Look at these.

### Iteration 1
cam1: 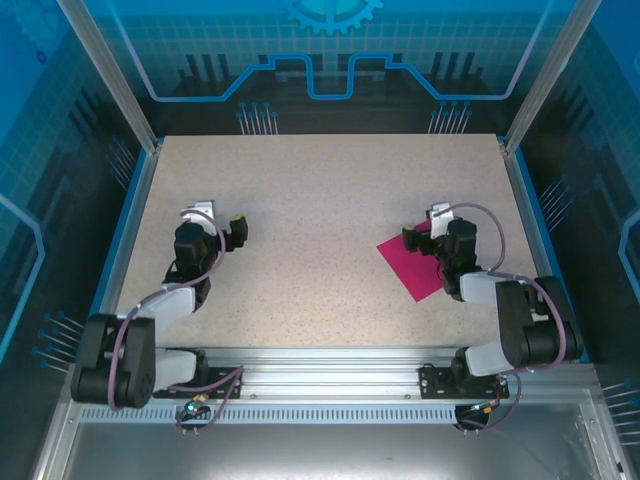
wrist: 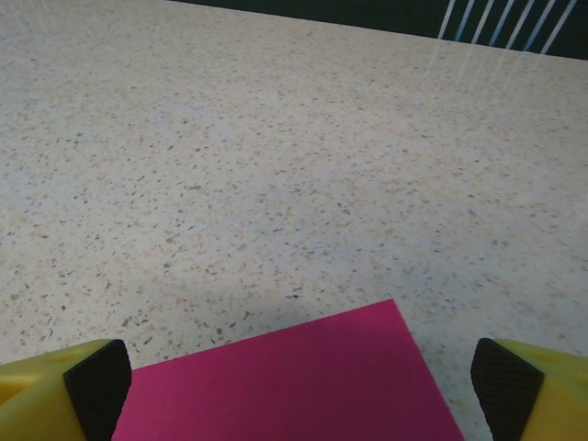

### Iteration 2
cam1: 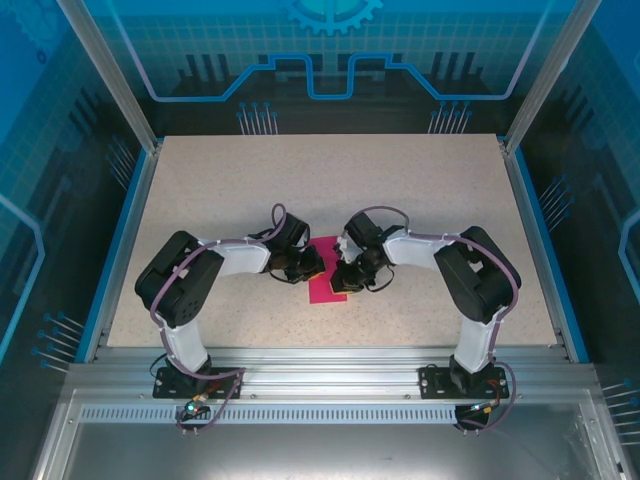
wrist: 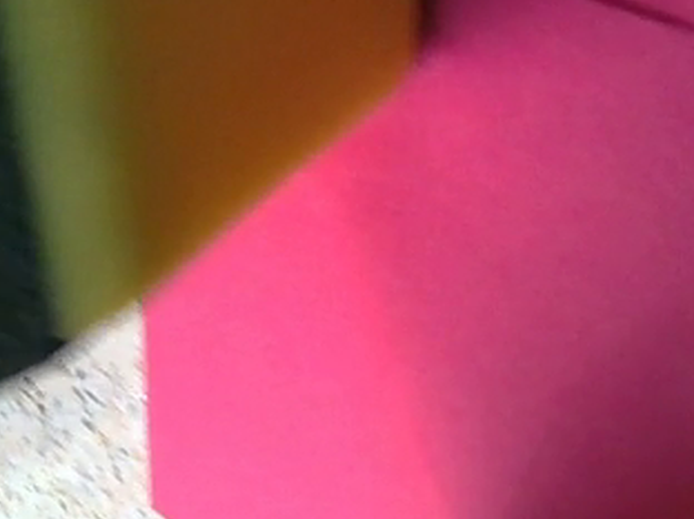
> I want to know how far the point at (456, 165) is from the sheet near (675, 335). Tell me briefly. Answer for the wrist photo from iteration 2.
Straight line: 0.025 m.
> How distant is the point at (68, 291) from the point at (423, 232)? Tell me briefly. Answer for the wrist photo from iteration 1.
My estimate is 0.208 m.
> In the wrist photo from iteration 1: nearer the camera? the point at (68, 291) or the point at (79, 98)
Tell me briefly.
The point at (68, 291) is closer.
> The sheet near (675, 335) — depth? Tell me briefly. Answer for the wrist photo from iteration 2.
Looks like 0.069 m.
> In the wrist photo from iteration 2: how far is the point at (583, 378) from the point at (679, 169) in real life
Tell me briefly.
It comes to 0.021 m.
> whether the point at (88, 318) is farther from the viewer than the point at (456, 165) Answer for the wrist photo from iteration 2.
no
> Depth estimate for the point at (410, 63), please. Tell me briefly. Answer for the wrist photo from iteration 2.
Close to 0.076 m.
